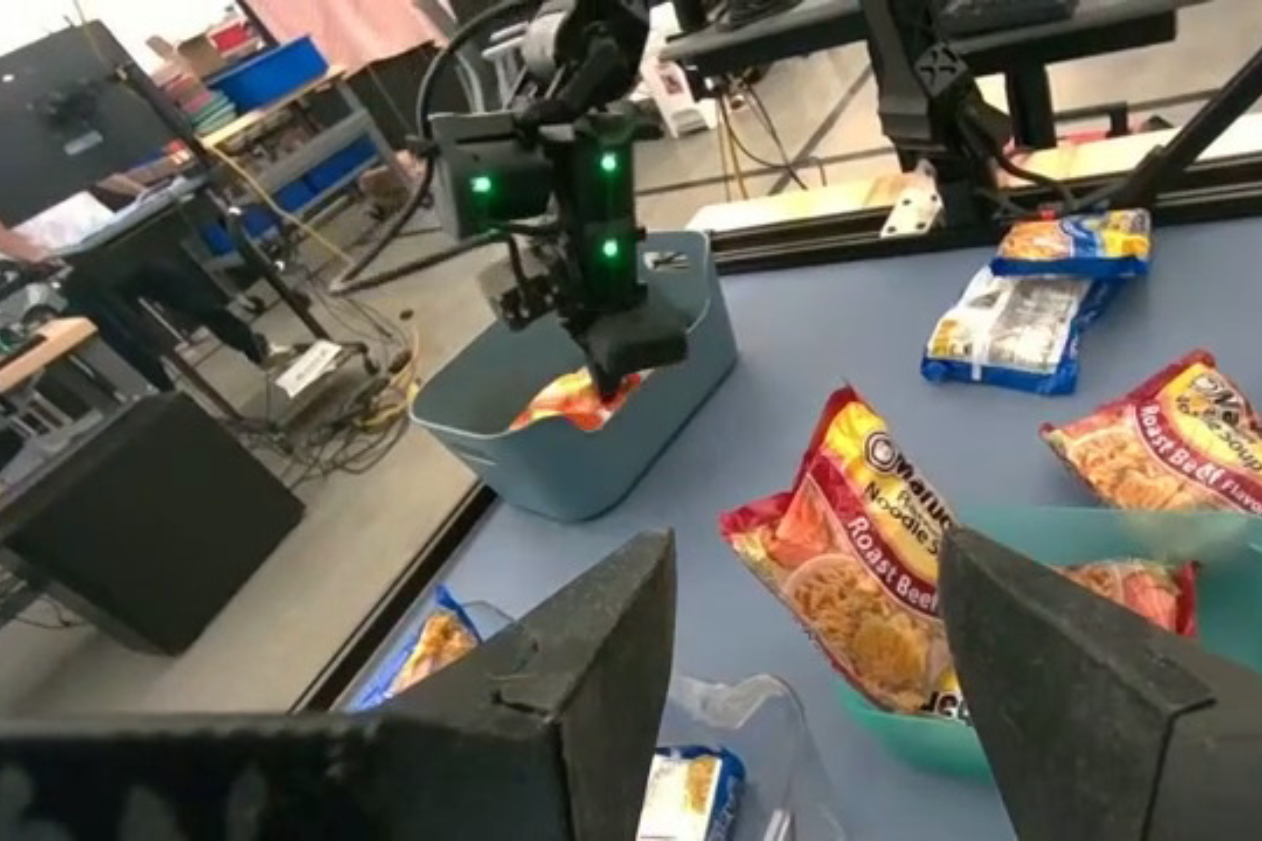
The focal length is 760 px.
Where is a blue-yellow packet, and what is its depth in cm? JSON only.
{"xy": [1090, 244], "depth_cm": 54.4}
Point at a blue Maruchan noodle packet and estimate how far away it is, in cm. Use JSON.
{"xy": [695, 783], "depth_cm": 38.0}
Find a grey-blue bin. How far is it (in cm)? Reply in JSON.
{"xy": [559, 470], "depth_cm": 57.9}
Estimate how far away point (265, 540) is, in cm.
248.4
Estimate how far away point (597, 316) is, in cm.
52.7
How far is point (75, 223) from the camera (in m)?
2.668
